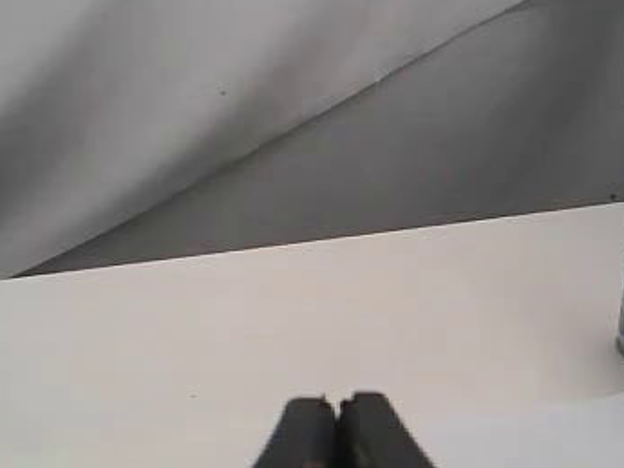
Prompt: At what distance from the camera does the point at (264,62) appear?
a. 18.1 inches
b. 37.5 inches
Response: b. 37.5 inches

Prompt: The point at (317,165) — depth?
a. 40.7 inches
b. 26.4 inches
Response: a. 40.7 inches

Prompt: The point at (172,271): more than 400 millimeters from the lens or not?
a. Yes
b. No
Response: a. Yes

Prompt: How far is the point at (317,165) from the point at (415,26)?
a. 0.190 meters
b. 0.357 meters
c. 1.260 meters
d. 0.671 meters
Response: a. 0.190 meters

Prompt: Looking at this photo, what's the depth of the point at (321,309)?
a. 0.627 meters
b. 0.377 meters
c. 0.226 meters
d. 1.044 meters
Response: a. 0.627 meters

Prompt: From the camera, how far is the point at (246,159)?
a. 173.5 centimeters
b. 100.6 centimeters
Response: b. 100.6 centimeters

